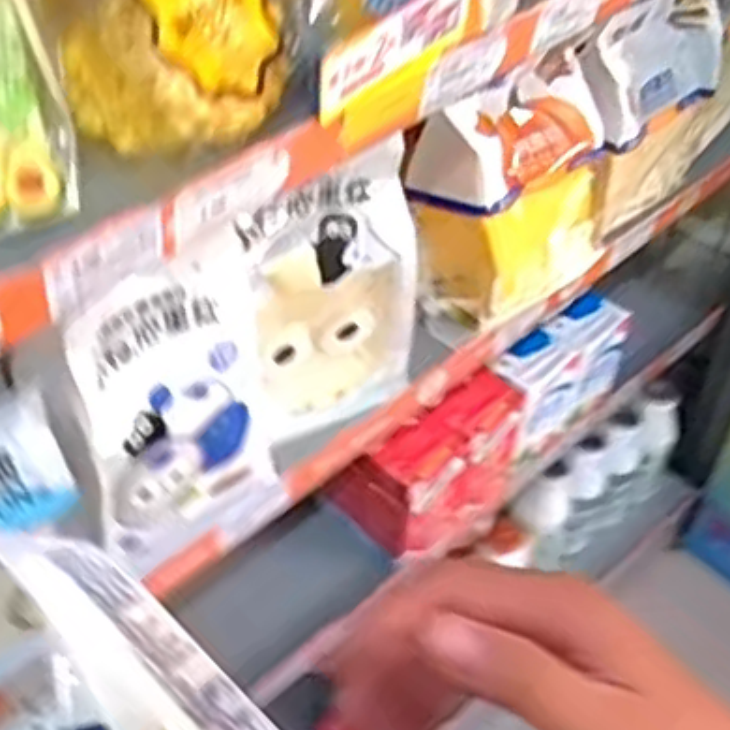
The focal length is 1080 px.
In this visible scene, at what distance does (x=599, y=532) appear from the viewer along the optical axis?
114.3 cm

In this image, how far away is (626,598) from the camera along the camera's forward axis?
4.237ft

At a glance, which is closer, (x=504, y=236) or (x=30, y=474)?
(x=30, y=474)

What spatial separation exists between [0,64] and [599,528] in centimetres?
88.7

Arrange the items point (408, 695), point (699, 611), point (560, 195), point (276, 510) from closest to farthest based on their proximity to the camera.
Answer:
1. point (408, 695)
2. point (276, 510)
3. point (560, 195)
4. point (699, 611)

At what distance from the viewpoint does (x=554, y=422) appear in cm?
90.8

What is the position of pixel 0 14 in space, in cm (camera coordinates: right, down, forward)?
(-13.2, -12.8, 38.2)

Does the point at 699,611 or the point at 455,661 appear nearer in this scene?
the point at 455,661

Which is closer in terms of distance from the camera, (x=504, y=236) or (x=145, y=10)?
(x=145, y=10)

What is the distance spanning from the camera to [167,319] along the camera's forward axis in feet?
1.68

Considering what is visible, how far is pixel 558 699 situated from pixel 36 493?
0.839 feet

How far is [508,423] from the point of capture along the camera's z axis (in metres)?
0.83

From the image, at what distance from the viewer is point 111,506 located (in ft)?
1.69

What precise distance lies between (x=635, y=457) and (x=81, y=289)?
80.1cm

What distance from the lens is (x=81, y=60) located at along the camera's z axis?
0.43 m

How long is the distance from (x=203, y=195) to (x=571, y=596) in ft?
0.66

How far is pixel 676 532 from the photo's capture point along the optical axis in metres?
1.24

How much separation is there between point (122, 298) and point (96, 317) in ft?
0.06

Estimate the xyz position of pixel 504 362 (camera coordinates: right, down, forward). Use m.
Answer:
(0.106, -0.002, 0.852)

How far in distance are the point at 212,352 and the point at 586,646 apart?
246 mm

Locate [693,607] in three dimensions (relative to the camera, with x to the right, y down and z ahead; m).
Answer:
(0.366, 0.272, 1.270)

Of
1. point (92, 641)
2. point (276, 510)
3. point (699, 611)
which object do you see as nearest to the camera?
point (92, 641)

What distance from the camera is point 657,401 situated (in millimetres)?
1127
